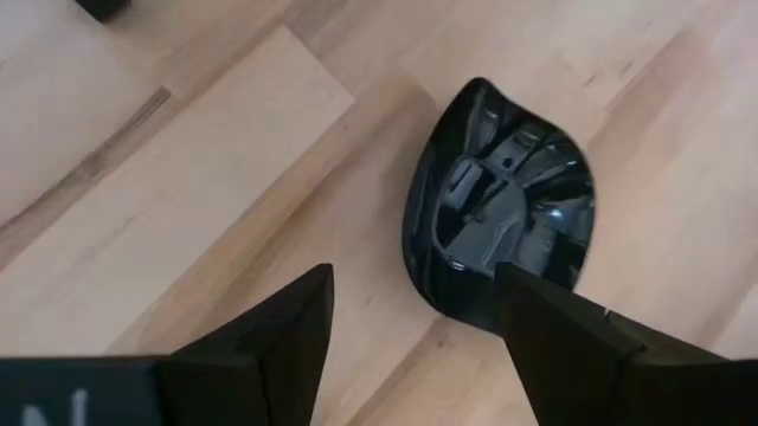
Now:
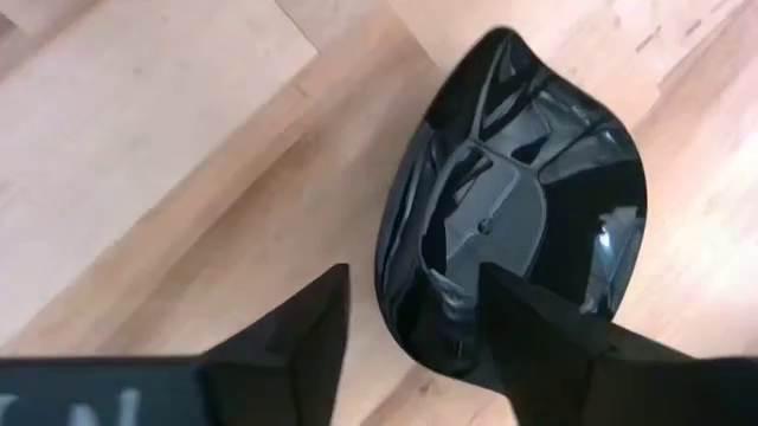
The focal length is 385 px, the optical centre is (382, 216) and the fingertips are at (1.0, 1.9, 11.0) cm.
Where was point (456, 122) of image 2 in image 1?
[452, 143]
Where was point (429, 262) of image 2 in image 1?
[442, 243]
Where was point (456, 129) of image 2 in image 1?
[452, 148]
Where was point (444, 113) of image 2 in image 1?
[443, 137]
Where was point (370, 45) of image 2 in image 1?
[389, 92]
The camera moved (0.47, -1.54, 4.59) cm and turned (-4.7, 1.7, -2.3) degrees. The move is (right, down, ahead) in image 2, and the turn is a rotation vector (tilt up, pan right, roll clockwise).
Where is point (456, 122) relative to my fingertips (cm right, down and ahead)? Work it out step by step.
Same point in image 1: (452, 143)
Lens distortion: small
With the camera's turn undone = (452, 143) rotated by (4.7, -1.7, 2.3) degrees = (445, 113)
Shift in x = 445 - 456 = -11 px
Pixels from centre = 445 - 382 = 63 px
Depth = (focal length · move right - pixels from centre · move ahead) / shift = (385 · 0.47 - 63 · 4.59) / (-11) = (180.95 - 289.17) / (-11) = -108.22 / (-11) = 9.8 cm
Right of the camera = (x - centre x) · depth / focal length = (456 - 382) · 9.8 / 385 = 1.9 cm
Down from the camera = (y - centre y) · depth / focal length = (122 - 216) · 9.8 / 385 = -2.4 cm
Offset = (right, down, depth) - fingertips = (1.9, -2.4, 9.8) - (1.0, 1.9, 11.0) = (0.9, -4.3, -1.2) cm
Would the fingertips close on that exact spot? no
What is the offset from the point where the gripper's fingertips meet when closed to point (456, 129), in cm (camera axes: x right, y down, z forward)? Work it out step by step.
Same point in image 1: (452, 148)
Lens distortion: small
With the camera's turn undone = (452, 148) rotated by (4.7, -1.7, 2.3) degrees = (445, 118)
Shift in x = 445 - 456 = -11 px
Pixels from centre = 445 - 382 = 63 px
Depth = (focal length · move right - pixels from centre · move ahead) / shift = (385 · 0.47 - 63 · 4.59) / (-11) = (180.95 - 289.17) / (-11) = -108.22 / (-11) = 9.8 cm
Right of the camera = (x - centre x) · depth / focal length = (456 - 382) · 9.8 / 385 = 1.9 cm
Down from the camera = (y - centre y) · depth / focal length = (129 - 216) · 9.8 / 385 = -2.2 cm
Offset = (right, down, depth) - fingertips = (1.9, -2.2, 9.8) - (1.0, 1.9, 11.0) = (0.9, -4.1, -1.2) cm
Would the fingertips close on that exact spot? no
